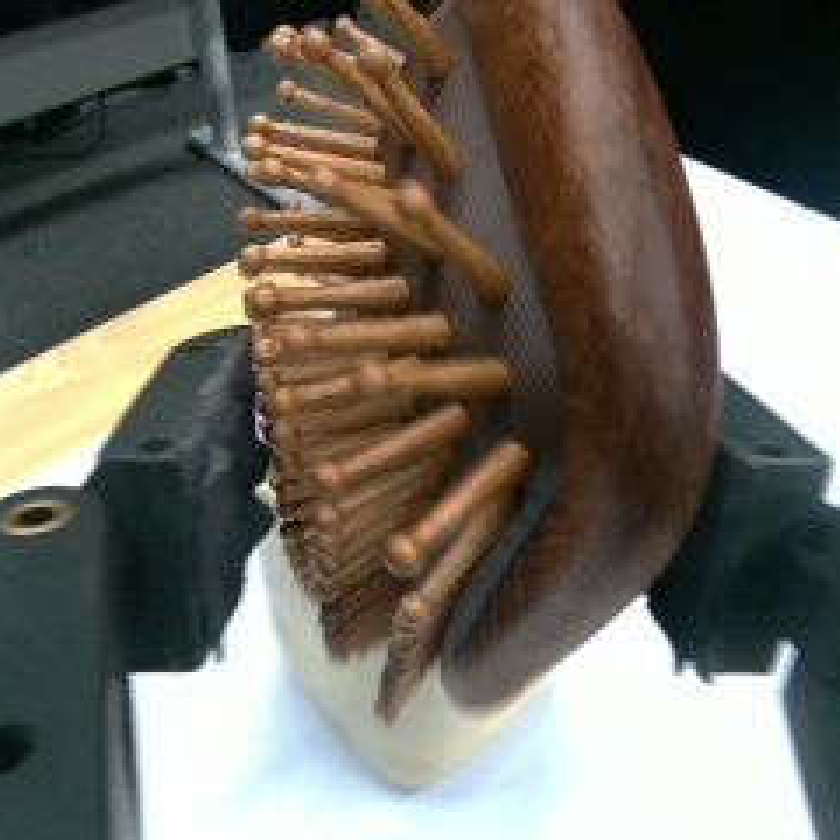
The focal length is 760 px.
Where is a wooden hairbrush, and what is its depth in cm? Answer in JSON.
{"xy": [481, 306], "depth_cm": 8.6}
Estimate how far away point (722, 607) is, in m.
0.09
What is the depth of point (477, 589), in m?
0.09
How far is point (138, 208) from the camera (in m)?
1.72
